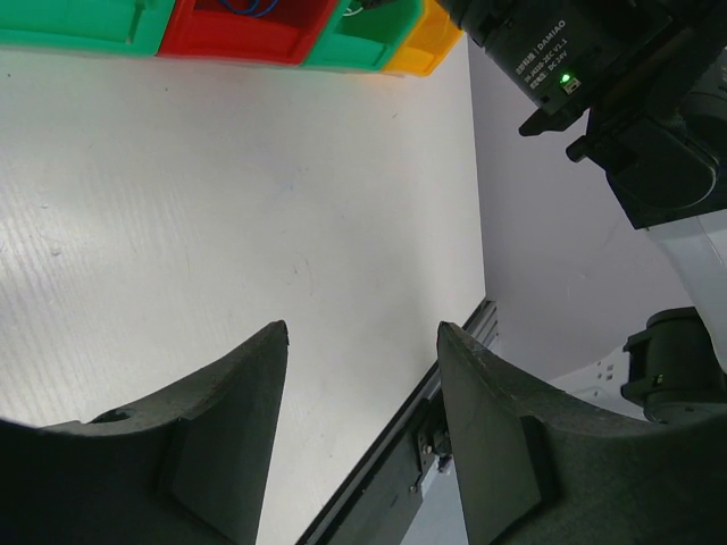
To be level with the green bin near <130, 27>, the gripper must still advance 140mm.
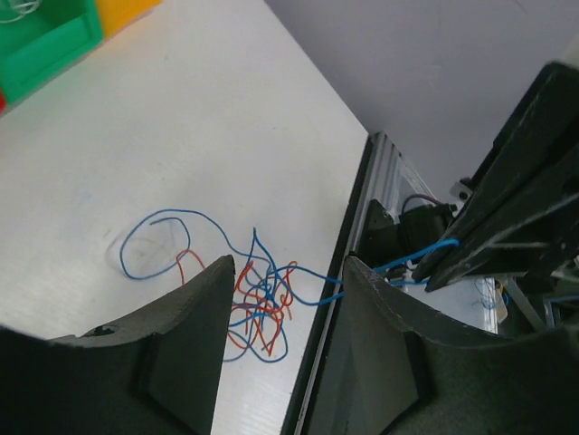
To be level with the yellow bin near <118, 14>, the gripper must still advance 298mm.
